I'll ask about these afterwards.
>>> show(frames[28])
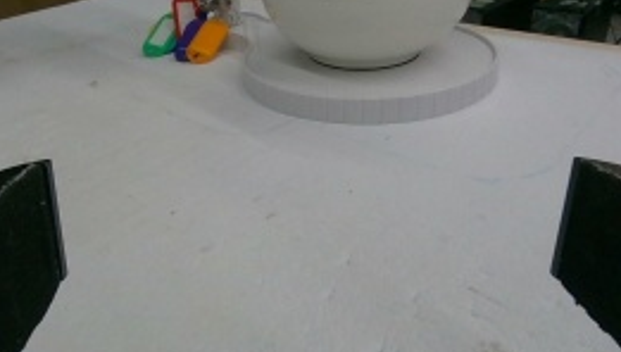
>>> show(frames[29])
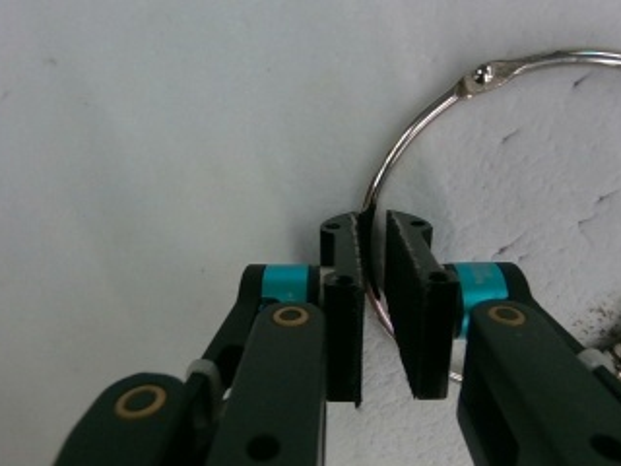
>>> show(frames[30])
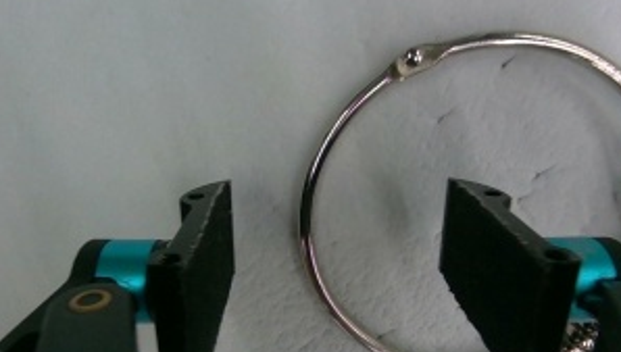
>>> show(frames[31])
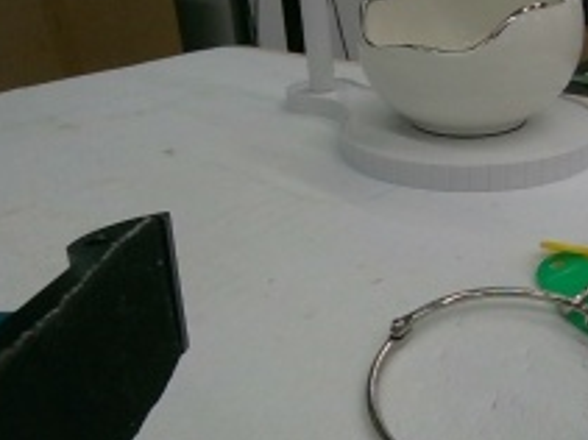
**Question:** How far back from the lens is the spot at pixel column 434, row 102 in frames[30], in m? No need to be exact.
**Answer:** Approx. 0.11 m.

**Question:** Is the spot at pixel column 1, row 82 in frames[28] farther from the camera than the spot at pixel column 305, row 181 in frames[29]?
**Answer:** Yes.

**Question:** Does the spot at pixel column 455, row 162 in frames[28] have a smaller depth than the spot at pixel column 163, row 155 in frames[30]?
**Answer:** No.

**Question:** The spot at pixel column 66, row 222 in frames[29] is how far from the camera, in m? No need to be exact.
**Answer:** Approx. 0.11 m.

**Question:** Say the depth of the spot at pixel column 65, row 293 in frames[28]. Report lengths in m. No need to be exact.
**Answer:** Approx. 0.18 m.

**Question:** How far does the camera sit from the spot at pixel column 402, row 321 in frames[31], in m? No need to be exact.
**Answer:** Approx. 0.21 m.

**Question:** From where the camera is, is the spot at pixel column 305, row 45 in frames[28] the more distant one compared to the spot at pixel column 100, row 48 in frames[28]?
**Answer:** No.

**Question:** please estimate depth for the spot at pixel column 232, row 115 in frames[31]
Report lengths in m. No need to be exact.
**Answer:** Approx. 0.49 m.

